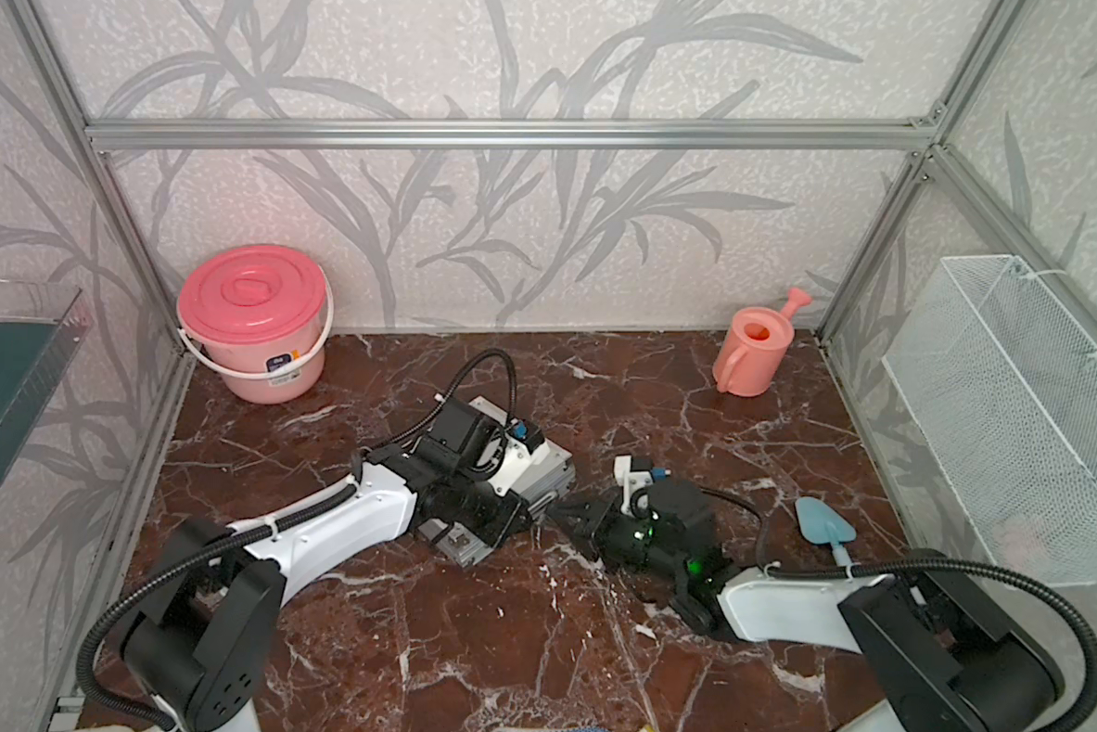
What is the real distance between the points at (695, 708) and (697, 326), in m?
0.694
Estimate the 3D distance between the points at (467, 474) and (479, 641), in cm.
24.9
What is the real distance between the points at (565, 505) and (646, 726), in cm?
27.5
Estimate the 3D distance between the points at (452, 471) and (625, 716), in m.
0.390
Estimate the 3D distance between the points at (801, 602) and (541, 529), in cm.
44.9
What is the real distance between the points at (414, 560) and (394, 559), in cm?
2.7
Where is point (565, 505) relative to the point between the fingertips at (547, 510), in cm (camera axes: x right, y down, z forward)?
2.0, -1.0, -1.9
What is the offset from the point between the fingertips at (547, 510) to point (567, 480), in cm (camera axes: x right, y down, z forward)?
3.2, -3.4, 5.0
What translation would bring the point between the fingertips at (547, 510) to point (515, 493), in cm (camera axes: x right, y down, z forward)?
-4.7, -3.5, -8.3
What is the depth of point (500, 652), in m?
0.876
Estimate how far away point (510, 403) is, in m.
0.814
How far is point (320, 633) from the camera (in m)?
0.891
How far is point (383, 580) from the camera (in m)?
0.938
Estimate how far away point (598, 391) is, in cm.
115.4
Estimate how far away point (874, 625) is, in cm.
47.6
